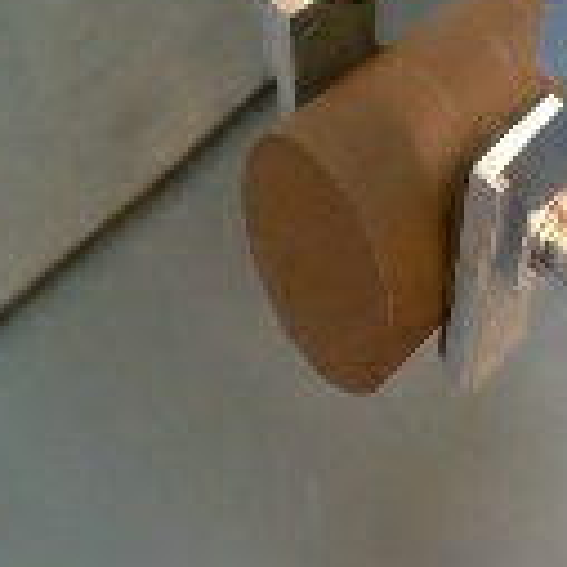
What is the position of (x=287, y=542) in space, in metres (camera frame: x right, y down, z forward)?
(0.001, 0.066, 0.233)

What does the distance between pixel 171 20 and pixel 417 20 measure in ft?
0.404

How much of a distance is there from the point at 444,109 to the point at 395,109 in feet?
0.033

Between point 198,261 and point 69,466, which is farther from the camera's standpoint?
point 198,261

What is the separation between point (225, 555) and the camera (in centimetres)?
23.2

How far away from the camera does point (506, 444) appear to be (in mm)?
249

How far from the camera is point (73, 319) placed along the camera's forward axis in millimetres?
293

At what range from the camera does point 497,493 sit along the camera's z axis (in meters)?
0.238

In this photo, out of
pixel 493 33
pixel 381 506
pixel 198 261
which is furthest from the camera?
pixel 198 261

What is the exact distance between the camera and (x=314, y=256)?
132 millimetres

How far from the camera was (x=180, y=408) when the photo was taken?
266 mm

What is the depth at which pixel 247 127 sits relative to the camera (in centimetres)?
35.6

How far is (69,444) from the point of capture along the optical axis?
0.260 meters

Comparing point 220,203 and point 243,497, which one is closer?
point 243,497

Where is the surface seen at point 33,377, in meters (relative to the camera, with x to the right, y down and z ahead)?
(-0.096, 0.028, 0.278)

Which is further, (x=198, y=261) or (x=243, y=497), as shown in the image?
(x=198, y=261)

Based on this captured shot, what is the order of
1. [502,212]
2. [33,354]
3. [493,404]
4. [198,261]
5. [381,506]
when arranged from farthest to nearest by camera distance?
1. [198,261]
2. [33,354]
3. [493,404]
4. [381,506]
5. [502,212]

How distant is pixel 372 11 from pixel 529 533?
148 mm

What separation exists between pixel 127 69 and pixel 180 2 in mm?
37

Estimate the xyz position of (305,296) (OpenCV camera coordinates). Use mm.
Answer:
(5, 2, 139)

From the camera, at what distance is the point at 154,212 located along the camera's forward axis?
32.6 centimetres

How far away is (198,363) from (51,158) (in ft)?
0.296
